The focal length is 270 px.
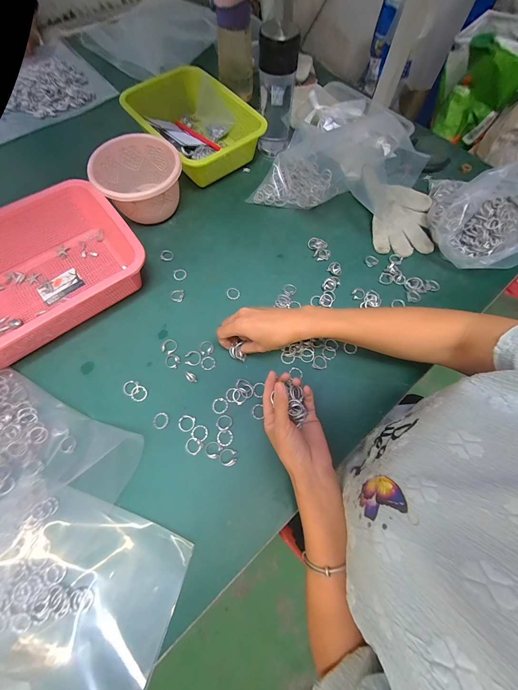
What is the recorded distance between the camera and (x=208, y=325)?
433 mm

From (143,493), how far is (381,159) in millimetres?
743

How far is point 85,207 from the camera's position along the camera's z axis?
0.46 metres

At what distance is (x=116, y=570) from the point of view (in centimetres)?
31.2

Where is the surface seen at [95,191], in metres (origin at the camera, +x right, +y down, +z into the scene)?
(-0.262, -0.247, 0.427)

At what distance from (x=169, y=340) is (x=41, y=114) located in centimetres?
67.6

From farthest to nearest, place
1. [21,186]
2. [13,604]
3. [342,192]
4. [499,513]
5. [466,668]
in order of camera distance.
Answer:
[21,186] → [342,192] → [13,604] → [499,513] → [466,668]

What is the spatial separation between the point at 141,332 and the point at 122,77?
2.588 ft

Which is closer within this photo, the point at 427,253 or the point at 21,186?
the point at 427,253

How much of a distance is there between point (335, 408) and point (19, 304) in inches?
20.93

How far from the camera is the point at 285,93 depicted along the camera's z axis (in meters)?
0.51

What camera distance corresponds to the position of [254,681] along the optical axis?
2.702ft

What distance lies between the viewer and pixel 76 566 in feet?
1.00

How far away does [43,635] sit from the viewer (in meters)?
0.29

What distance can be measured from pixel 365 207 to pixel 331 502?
1.635 feet

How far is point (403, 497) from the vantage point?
7.99 inches

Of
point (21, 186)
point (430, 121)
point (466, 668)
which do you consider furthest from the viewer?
point (430, 121)

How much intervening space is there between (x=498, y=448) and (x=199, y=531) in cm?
32.9

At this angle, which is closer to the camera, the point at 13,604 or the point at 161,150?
the point at 13,604

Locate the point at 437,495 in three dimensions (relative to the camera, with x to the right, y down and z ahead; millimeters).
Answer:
(128, 108, 190)

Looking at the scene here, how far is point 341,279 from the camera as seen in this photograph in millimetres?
460

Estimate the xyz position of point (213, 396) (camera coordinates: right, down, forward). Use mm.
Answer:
(-67, 76, 391)

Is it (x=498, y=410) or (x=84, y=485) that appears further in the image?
(x=84, y=485)
